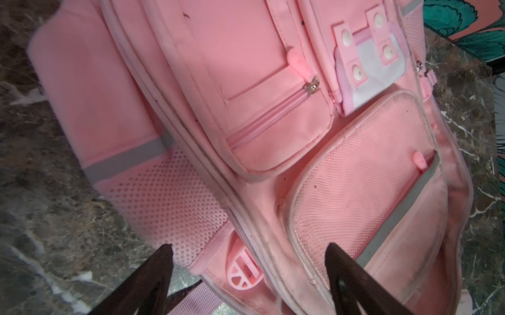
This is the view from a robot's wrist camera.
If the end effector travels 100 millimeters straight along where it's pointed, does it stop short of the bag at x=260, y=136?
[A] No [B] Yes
A
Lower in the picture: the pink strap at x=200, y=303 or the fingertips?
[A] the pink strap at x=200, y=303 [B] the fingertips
A
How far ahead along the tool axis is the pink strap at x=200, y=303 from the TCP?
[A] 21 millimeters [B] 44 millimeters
A
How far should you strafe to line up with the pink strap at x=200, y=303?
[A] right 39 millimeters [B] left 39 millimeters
B
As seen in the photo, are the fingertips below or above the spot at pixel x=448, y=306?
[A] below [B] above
B
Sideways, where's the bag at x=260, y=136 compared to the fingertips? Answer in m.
right 0.011 meters
